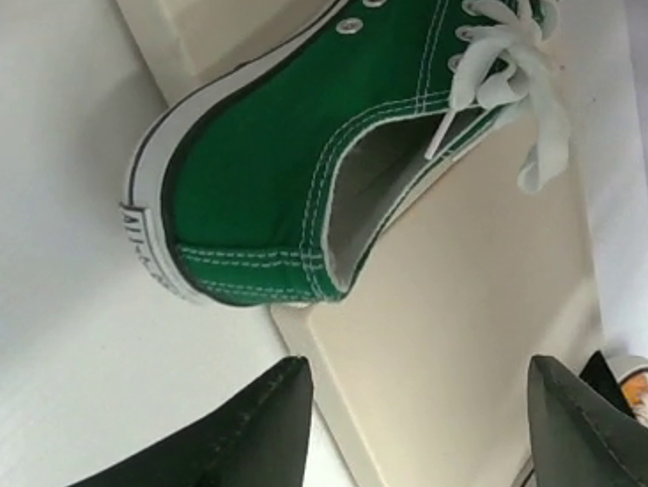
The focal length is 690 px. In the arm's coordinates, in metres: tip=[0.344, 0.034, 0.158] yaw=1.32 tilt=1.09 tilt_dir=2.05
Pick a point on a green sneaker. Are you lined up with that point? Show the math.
Green sneaker: at (264, 188)
Going straight down, the gripper lands at: (76, 287)
Offset right in the picture ≈ 0.013 m
Offset up in the picture ≈ 0.036 m
Picture right, in the arm's axes = (cos(yaw), sin(yaw)) = (cos(1.32), sin(1.32)) = (0.248, 0.969)
Picture up, in the arm's axes = (-sin(yaw), cos(yaw)) = (-0.969, 0.248)
Move = offset right × picture right + offset up × picture up = 0.013 × (0.248, 0.969) + 0.036 × (-0.969, 0.248) = (-0.032, 0.022) m
Target = tip + move = (0.344, 0.034) + (-0.032, 0.022) = (0.312, 0.056) m
Distance to move = √((-0.032)² + 0.022²) = 0.039 m
Lined up (within 0.02 m)? 0.039 ≥ 0.02, so no
